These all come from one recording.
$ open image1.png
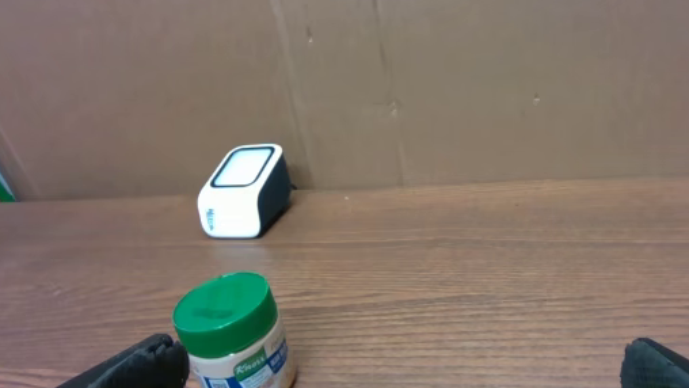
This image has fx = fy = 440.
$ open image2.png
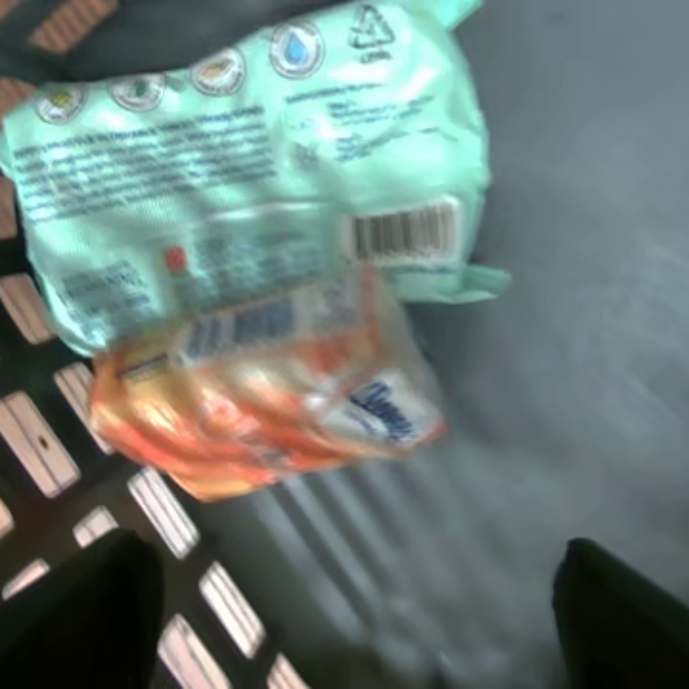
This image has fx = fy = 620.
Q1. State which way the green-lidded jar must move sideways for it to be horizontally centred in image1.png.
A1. Right

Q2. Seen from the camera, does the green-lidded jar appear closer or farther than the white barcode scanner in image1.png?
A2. Closer

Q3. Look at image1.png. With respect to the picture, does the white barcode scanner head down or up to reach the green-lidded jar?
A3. Down

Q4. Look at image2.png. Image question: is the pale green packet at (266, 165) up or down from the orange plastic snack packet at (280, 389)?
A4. Up

